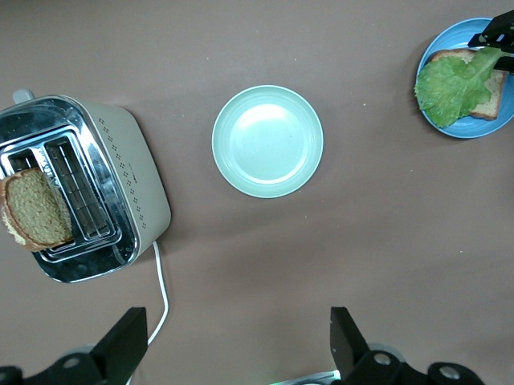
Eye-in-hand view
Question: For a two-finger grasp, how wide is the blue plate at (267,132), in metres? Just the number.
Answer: 0.200

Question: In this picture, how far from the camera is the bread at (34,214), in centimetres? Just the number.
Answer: 39.8

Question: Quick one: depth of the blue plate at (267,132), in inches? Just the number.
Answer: 22.5

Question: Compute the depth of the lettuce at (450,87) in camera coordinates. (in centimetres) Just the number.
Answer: 52.1

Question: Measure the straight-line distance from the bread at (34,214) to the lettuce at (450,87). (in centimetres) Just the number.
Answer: 65.9

